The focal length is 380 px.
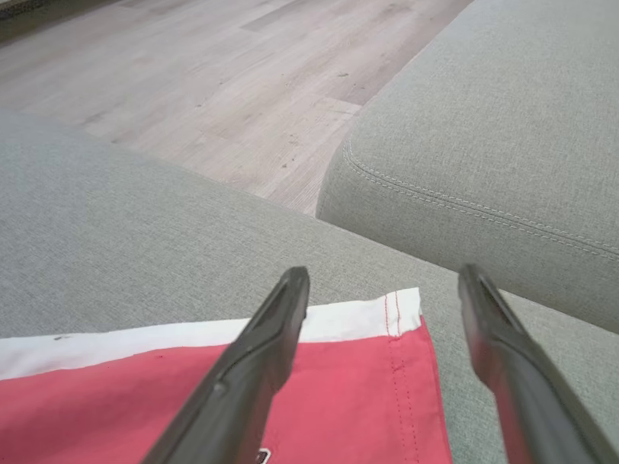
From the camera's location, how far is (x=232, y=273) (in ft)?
0.788

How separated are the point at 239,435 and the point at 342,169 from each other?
343mm

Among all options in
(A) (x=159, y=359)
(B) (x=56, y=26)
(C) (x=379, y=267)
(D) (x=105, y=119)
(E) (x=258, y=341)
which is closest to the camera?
(E) (x=258, y=341)

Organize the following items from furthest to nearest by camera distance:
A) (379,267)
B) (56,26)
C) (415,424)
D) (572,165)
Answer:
1. (56,26)
2. (572,165)
3. (379,267)
4. (415,424)

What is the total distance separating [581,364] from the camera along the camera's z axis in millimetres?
175

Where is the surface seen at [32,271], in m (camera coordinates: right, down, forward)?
(-0.167, 0.025, 0.257)

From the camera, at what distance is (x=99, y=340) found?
186 millimetres

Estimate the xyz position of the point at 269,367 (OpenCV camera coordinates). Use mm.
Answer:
(-8, 28, 79)

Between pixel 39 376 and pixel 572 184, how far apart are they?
367 millimetres

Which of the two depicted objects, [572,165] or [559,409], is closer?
[559,409]

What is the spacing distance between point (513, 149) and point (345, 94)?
0.888 metres

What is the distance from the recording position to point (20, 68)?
4.905 ft

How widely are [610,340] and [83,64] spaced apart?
1718 mm

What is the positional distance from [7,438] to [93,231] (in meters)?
0.154

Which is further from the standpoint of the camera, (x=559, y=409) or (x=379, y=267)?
(x=379, y=267)

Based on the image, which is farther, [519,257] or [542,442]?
[519,257]

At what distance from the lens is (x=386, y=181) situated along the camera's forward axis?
1.159 feet

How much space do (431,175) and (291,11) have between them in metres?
1.605

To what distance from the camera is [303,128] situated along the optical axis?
103.4 cm

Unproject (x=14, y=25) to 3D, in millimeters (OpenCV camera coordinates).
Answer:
(-1275, -901, 1846)

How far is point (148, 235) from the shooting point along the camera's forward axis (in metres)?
0.274

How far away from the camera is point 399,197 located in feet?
1.136

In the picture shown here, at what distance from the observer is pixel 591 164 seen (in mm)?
291
